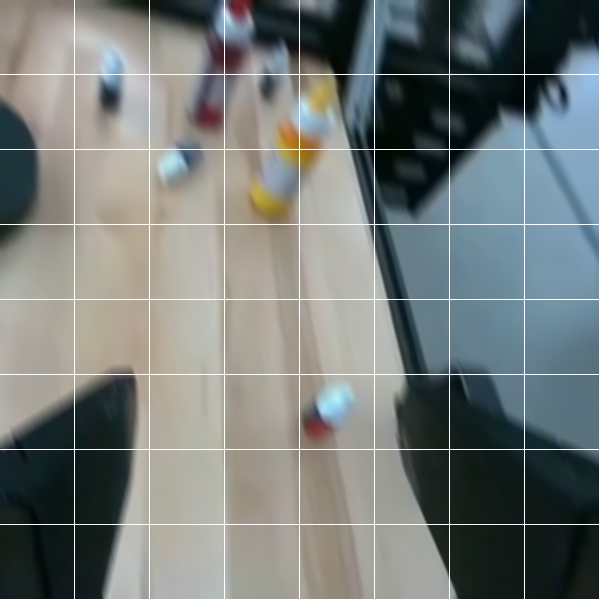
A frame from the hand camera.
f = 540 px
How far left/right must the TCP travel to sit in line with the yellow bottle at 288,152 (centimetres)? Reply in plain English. Measured left/right from the fingertips, the yellow bottle at 288,152 sits 3.6 cm right.
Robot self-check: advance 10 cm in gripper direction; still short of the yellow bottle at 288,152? Yep.
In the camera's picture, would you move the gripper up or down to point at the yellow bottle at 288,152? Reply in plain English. In the wrist camera frame, the gripper points at the yellow bottle at 288,152 by going up.
